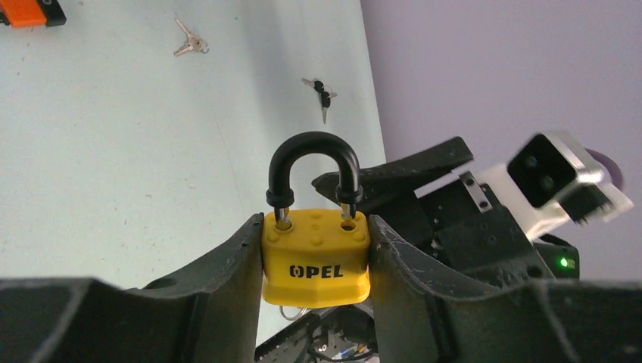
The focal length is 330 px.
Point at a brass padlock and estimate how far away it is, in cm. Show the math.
Location: (315, 242)
Edges: (265, 220), (366, 220)
Apparent size = 366 - 265 = 101 px
Real size ≈ 4.2 cm
Depth = focal length · real size / apparent size = 330 · 4.2 / 101 = 13.7 cm
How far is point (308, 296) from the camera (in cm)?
13.5
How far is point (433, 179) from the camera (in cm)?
24.1
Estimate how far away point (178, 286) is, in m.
0.071
